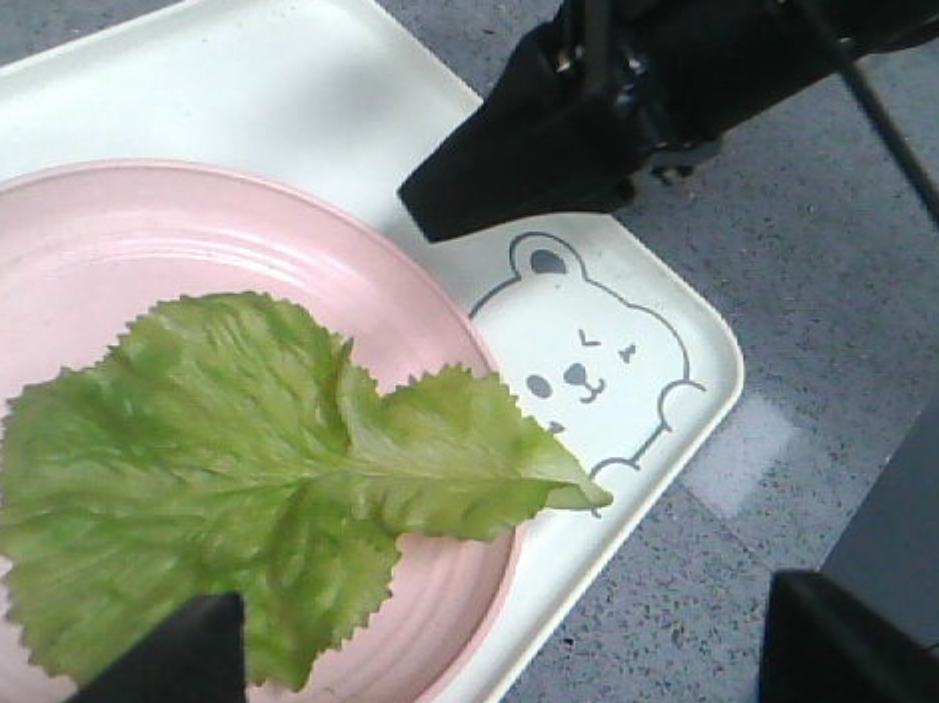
- How big is the sideways gap from the hand to the plate, and which way?
- Approximately 147 mm left.
- How far ahead of the fingertips is the plate, measured along the gripper's pointing direction?
- 205 mm or so.
- Left or right: where is the leaf relative to the jaws?
- I'd say left.
- How deep is the leaf relative to the fingertips, in the gripper's pointing direction?
- 161 mm ahead.
